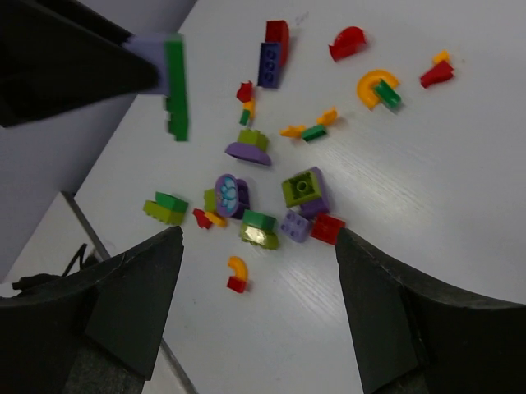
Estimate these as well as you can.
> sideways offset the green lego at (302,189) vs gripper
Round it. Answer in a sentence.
For the fingers to line up with the green lego at (302,189), the hand should shift 4 centimeters to the right.
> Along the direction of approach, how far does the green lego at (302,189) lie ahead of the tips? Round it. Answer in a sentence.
The gripper's remaining advance to be level with the green lego at (302,189) is 18 centimeters.
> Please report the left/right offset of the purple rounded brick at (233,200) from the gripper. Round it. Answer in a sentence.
The lateral move that lines the hand up with the purple rounded brick at (233,200) is 5 centimeters to the left.
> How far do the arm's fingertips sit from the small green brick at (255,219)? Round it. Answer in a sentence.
The small green brick at (255,219) lies roughly 28 centimeters from the fingertips.
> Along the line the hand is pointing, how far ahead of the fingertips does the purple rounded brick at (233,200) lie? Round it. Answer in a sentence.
The along-axis distance from the fingertips to the purple rounded brick at (233,200) works out to 20 centimeters.
